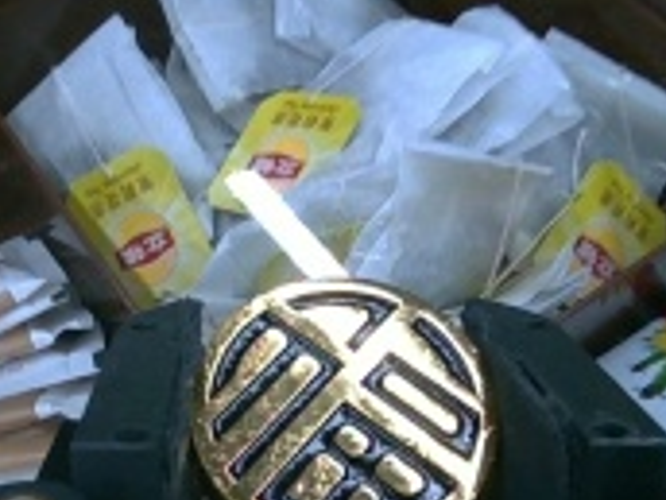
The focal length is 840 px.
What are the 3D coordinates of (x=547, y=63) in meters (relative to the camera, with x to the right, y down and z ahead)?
(0.045, -0.039, 0.184)

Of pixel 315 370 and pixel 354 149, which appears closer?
pixel 315 370

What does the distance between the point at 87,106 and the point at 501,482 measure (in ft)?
0.44

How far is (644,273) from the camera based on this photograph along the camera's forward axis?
18.6cm

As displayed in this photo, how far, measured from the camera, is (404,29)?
7.57 inches

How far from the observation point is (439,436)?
86 mm

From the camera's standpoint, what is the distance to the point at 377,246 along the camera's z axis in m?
0.16

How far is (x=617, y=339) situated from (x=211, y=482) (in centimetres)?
12.4

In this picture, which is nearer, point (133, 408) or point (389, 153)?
point (133, 408)

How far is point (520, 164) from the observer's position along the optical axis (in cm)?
17.5

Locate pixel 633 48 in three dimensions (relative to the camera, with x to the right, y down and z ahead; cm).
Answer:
(6.4, -4.3, 19.1)

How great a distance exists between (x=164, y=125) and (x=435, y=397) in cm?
11.3

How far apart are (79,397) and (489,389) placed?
3.27 inches

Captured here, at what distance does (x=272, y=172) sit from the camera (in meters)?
0.17

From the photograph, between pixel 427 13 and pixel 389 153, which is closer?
pixel 389 153

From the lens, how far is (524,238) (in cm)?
17.8

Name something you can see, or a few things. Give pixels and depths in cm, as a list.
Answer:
- round gold-and-black disc (338, 397): 8.8 cm

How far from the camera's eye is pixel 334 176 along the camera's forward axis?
15.9cm
